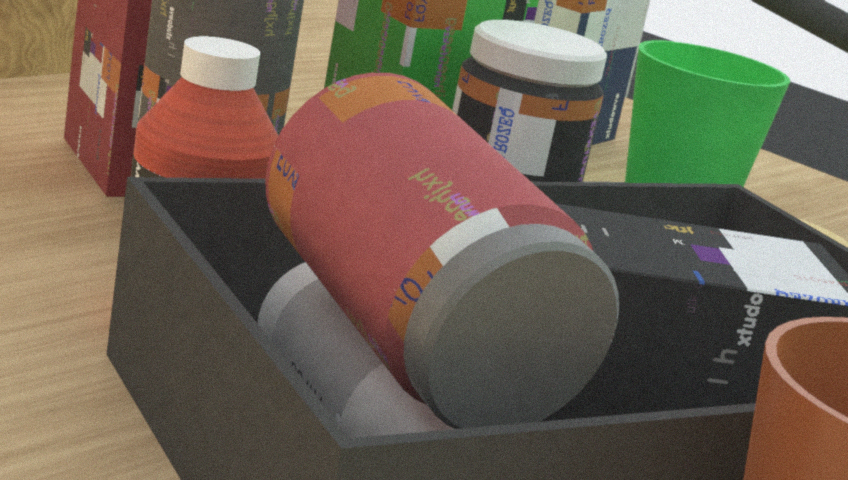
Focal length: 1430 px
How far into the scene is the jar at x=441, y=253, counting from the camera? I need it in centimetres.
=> 42.3cm.
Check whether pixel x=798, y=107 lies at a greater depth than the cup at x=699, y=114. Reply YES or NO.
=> YES.
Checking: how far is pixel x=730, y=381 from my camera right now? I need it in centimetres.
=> 54.7cm.
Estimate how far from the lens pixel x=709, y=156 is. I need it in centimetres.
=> 80.7cm.
